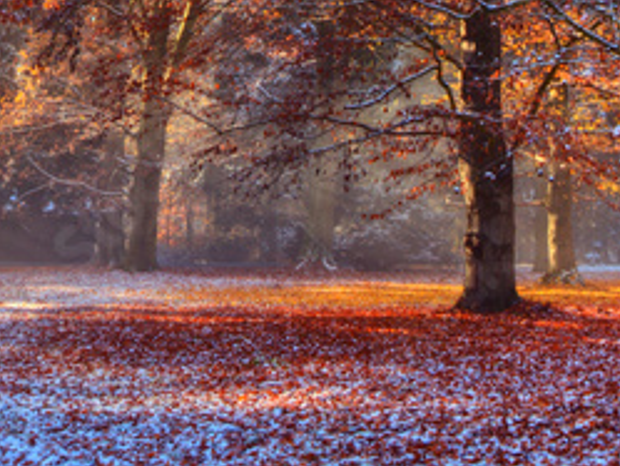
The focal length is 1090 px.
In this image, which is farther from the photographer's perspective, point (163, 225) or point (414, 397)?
point (163, 225)

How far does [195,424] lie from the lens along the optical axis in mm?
6837

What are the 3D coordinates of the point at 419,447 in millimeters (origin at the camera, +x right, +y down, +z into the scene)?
(611, 1123, 5949)

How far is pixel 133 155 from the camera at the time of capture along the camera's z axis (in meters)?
26.2

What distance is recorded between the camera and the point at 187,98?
984 inches

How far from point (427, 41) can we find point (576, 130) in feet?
6.66

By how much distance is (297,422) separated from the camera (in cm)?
671

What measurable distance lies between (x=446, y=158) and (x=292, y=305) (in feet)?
10.8

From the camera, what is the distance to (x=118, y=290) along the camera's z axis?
19.0m

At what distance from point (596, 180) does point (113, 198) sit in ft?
59.6

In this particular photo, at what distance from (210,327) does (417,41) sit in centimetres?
360

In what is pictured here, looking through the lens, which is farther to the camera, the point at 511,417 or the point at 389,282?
the point at 389,282

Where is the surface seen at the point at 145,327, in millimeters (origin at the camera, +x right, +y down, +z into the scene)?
(-1536, 921, 12120)

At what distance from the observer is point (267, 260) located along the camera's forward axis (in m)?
33.9

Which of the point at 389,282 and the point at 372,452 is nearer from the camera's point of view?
the point at 372,452

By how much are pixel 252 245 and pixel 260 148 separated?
29.4 feet

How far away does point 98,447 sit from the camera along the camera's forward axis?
6.37 meters

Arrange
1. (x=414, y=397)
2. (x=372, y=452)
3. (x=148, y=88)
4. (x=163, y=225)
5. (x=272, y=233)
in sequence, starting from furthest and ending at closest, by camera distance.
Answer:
(x=163, y=225)
(x=272, y=233)
(x=148, y=88)
(x=414, y=397)
(x=372, y=452)

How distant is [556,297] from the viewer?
16426mm

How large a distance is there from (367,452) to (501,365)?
118 inches

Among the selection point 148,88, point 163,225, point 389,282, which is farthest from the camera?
point 163,225

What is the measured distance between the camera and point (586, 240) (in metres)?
38.5

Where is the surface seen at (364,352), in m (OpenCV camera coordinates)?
(0.52, 1.00, 9.54)
